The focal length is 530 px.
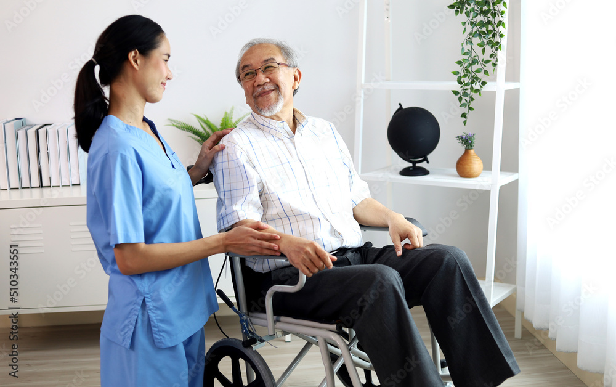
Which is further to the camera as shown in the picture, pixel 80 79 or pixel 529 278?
pixel 529 278

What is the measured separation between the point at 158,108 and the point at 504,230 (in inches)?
73.9

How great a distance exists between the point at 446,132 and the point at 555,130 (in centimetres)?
79

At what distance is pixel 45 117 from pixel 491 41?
2106 mm

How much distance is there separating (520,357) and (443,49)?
4.99 ft

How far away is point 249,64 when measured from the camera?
5.89 feet

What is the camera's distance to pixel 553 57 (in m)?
2.04

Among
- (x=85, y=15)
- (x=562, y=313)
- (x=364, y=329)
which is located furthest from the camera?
(x=85, y=15)

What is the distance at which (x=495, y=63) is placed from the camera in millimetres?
2145

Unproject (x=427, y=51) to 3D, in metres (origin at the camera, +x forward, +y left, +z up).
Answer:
(2.74, -0.61, 0.73)

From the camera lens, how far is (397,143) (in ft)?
7.73

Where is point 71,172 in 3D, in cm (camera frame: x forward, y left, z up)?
(249, 110, 10)

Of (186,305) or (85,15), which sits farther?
(85,15)

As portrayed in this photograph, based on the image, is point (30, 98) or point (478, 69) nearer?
point (478, 69)

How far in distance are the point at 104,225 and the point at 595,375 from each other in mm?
1806

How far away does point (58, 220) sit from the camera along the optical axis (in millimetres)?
2330

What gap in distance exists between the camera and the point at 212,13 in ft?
8.64

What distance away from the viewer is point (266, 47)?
1.81m

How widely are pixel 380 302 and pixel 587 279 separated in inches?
37.4

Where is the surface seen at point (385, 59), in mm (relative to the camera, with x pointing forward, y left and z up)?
(2699, -390, 676)

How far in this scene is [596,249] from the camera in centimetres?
182

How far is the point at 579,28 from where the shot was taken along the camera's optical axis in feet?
6.21

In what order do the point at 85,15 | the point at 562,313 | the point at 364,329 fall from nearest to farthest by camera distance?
the point at 364,329
the point at 562,313
the point at 85,15
